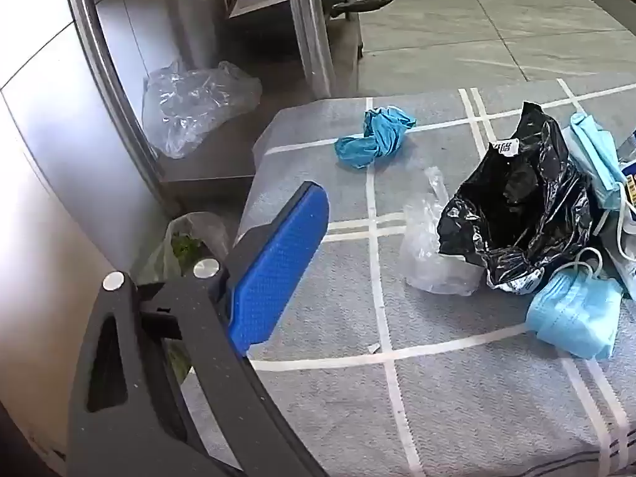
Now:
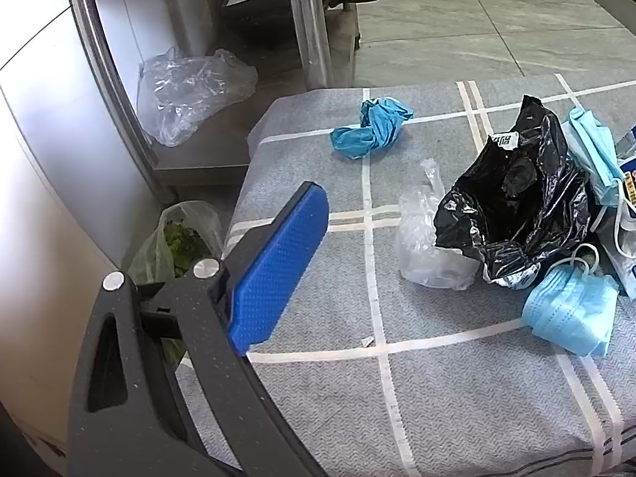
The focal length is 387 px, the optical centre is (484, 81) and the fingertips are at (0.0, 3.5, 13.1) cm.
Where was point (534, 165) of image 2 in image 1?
[535, 171]
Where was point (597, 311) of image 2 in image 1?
[601, 315]
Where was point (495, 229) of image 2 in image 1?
[498, 235]
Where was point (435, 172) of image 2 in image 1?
[439, 179]
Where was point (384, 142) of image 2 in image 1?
[387, 150]
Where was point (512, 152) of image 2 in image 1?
[513, 158]
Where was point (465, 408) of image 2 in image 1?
[472, 412]
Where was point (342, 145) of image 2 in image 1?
[347, 155]
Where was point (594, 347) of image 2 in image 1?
[599, 350]
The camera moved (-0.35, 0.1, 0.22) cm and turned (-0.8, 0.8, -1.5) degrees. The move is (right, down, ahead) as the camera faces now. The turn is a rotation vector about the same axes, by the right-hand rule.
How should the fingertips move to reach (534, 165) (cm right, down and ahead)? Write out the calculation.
Same point in image 1: (535, 171)
Lens distortion: small
Corrected for the turn = (535, 171) rotated by (0.8, -0.8, 1.5) degrees = (527, 166)
Shift in x = 527 - 534 = -7 px, too small to triangulate
Depth ≈ 24.1 cm
Right of the camera = (x - centre x) · depth / focal length = (534 - 484) · 24.1 / 387 = 3.1 cm
Down from the camera = (y - centre y) · depth / focal length = (165 - 81) · 24.1 / 387 = 5.2 cm
Offset = (right, down, depth) - fingertips = (3.1, 5.2, 24.1) - (0.0, 3.5, 13.1) = (3.1, 1.7, 11.0) cm
Between the fingers? no
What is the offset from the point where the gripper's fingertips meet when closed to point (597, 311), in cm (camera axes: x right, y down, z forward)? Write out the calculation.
Same point in image 1: (601, 315)
Lens distortion: too large to triangulate
Depth ≈ 20.4 cm
Right of the camera ≈ 7.1 cm
Down from the camera ≈ 14.4 cm
Offset = (right, down, depth) - fingertips = (7.1, 14.4, 20.4) - (0.0, 3.5, 13.1) = (7.1, 10.9, 7.3) cm
Between the fingers? no
